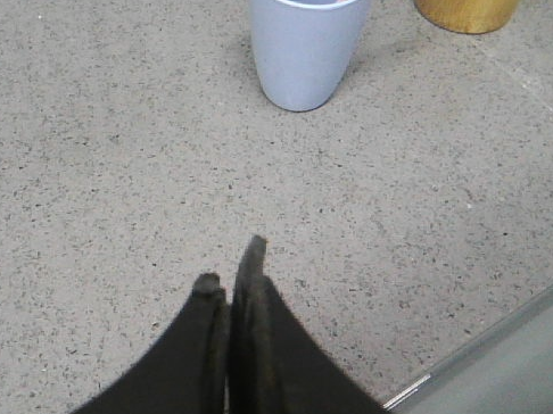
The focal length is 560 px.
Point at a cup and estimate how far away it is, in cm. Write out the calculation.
Location: (305, 33)
Edges: (250, 25), (362, 25)
Size in pixels = 362 - 250 = 112 px
Actual size ~ 6.9 cm
Distance = focal length * actual size / size in pixels = 560 * 6.9 / 112 = 34.5 cm
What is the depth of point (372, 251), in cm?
34.6
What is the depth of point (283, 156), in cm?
38.6
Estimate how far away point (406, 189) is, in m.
0.370
